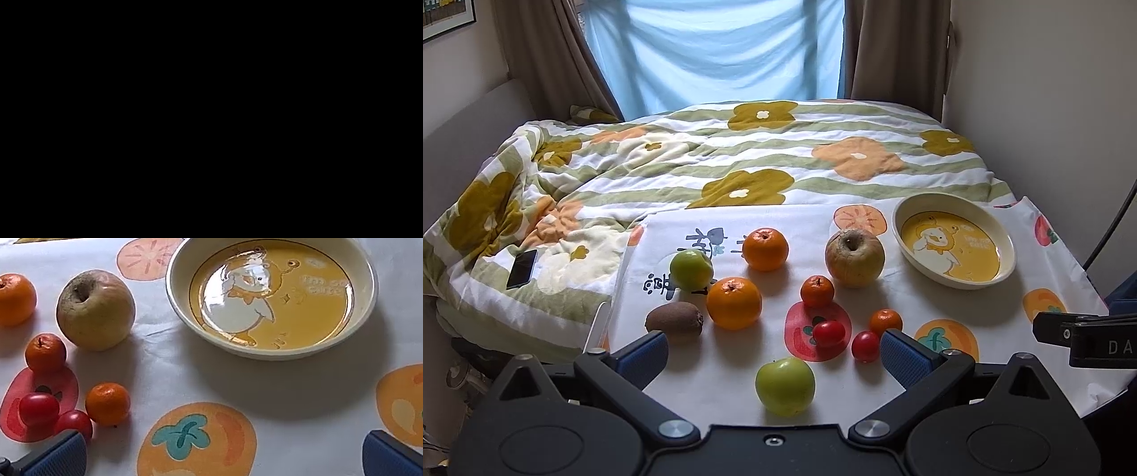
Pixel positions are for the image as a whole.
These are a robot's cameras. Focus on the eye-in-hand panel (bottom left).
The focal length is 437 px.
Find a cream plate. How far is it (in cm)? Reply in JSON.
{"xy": [362, 267], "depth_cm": 41.4}
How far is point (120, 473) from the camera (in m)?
0.32
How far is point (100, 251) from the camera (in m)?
0.50
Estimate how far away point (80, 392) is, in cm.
36.8
